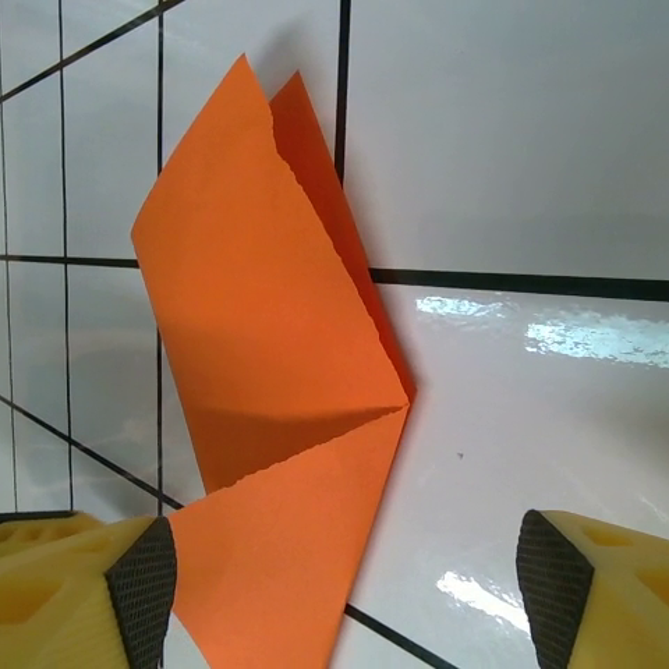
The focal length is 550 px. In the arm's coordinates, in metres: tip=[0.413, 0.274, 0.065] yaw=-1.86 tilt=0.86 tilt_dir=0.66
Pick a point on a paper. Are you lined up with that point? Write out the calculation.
Paper: at (296, 386)
Going straight down, the gripper lands at: (492, 482)
Error right in the picture ~ -0.065 m
Error up in the picture ~ 0.020 m
Picture right, in the arm's axes = (cos(yaw), sin(yaw)) = (cos(-1.86), sin(-1.86)) = (-0.285, -0.958)
Picture up, in the arm's axes = (-sin(yaw), cos(yaw)) = (0.958, -0.285)
Move = error right * picture right + error up * picture up = -0.065 * (-0.285, -0.958) + 0.020 * (0.958, -0.285) = (0.038, 0.057) m
New position = tip + move = (0.413, 0.274) + (0.038, 0.057) = (0.451, 0.331) m
Length of the move = sqrt(0.038**2 + 0.057**2) = 0.069 m
Lined up (within 0.02 m)? 0.069 >= 0.02, so no
